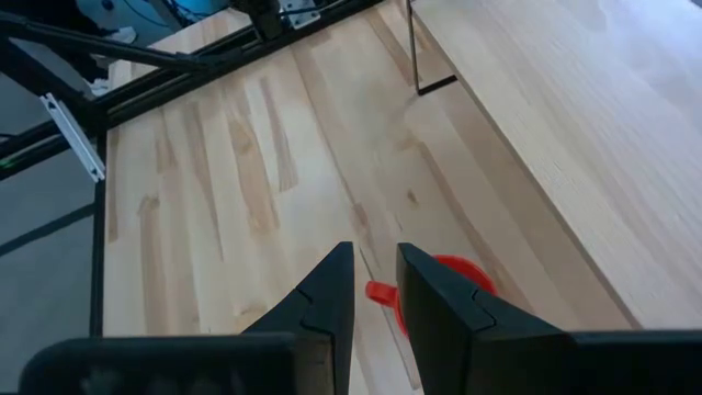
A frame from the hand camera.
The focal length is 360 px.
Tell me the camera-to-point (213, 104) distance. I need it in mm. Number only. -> 615
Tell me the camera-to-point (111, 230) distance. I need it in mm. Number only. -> 546
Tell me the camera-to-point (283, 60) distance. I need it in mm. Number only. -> 619
